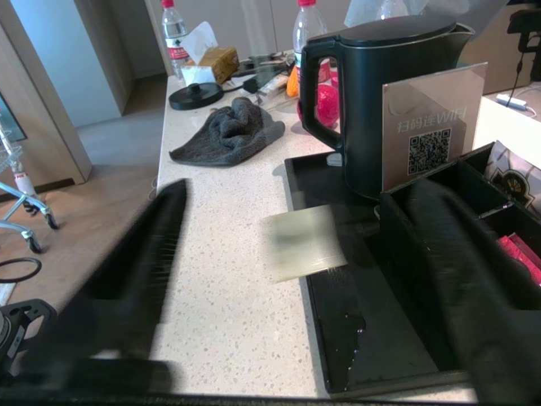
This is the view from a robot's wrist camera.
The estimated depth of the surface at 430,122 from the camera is 374 mm.
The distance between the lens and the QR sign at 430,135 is 383 mm.
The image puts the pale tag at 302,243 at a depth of 430 mm.
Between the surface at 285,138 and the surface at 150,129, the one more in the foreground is the surface at 285,138.
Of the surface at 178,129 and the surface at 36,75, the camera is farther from the surface at 36,75.
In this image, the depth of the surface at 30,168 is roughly 2337 mm.
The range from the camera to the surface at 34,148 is 2280 mm.
